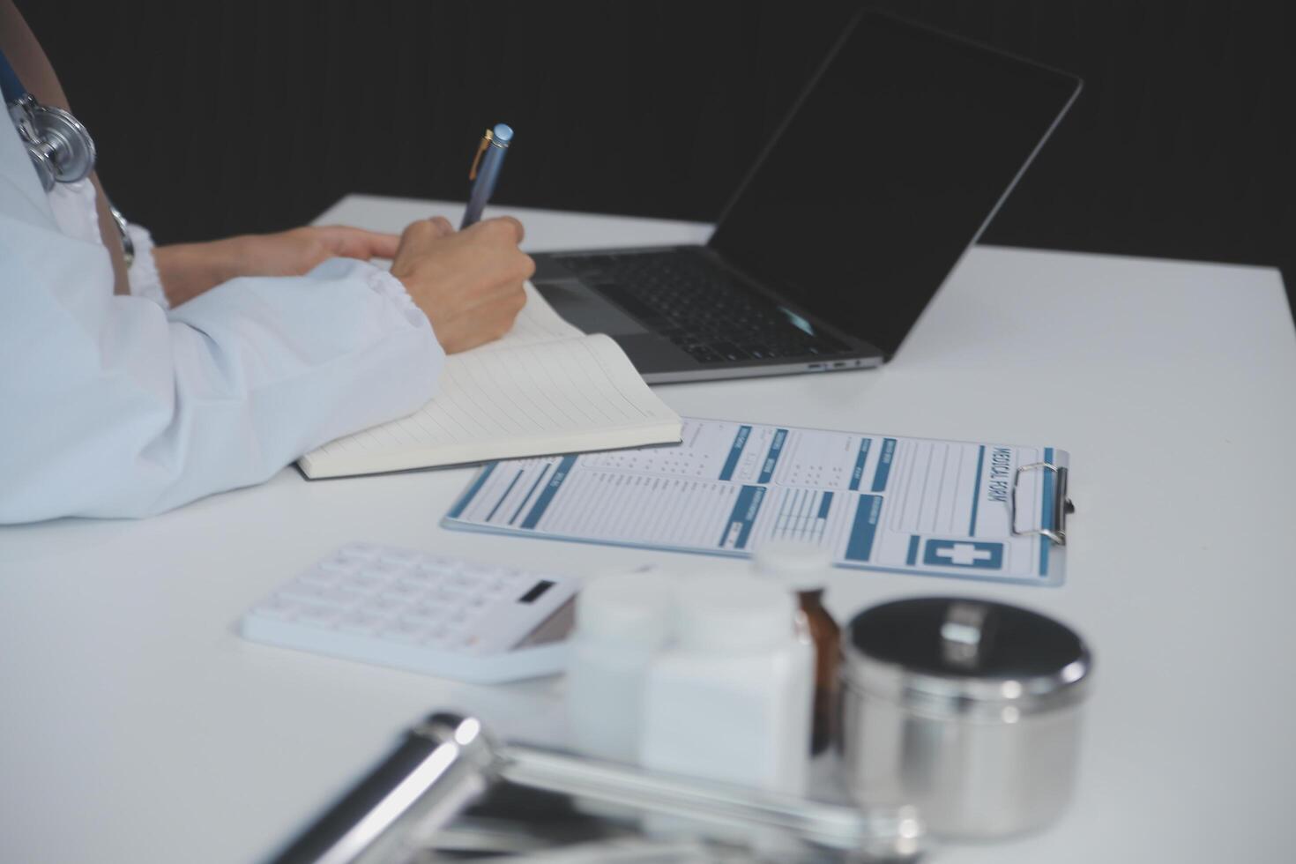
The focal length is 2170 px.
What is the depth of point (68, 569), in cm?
93.6
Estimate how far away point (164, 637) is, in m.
0.879
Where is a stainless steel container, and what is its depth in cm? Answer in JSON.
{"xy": [962, 714], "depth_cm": 72.2}
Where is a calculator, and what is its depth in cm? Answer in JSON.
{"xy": [422, 613], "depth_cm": 86.7}
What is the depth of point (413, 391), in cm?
106.6
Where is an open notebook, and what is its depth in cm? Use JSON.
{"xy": [513, 405], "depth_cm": 108.4}
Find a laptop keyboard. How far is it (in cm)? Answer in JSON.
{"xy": [699, 307], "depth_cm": 127.7}
